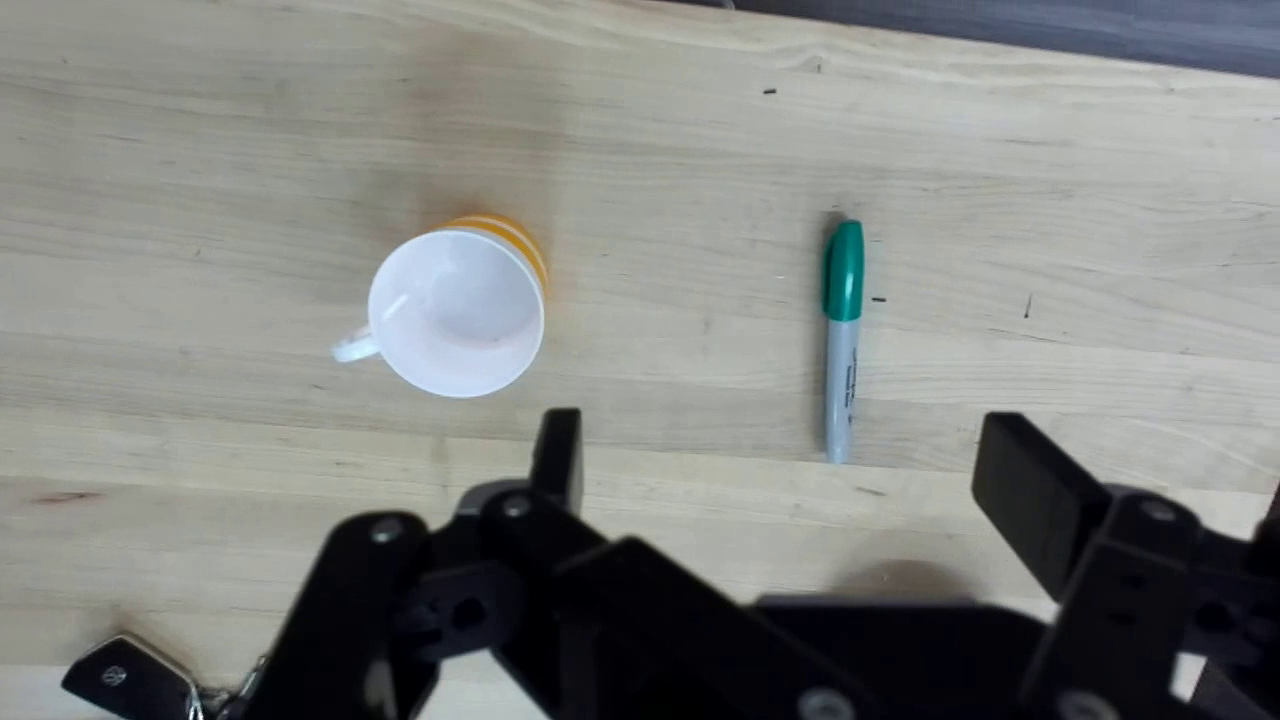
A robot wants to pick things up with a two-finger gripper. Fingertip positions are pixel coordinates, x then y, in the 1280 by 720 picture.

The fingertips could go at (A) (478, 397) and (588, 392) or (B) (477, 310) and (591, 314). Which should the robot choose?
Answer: B

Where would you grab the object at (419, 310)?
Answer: [[386, 239], [543, 360]]

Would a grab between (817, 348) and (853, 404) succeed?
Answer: No

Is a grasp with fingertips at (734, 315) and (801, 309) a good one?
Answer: No

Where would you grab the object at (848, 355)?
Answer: [[805, 347], [870, 343]]

